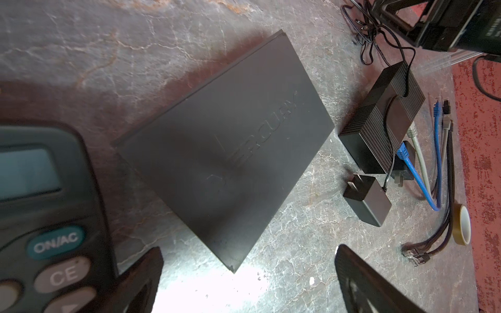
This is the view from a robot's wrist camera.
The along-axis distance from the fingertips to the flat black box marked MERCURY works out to 5.0 centimeters.
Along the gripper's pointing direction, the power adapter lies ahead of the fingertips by 9.3 centimeters.
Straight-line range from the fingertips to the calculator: 9.3 centimeters.
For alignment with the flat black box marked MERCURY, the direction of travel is left.
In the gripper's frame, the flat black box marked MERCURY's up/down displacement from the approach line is 3.7 centimeters up.
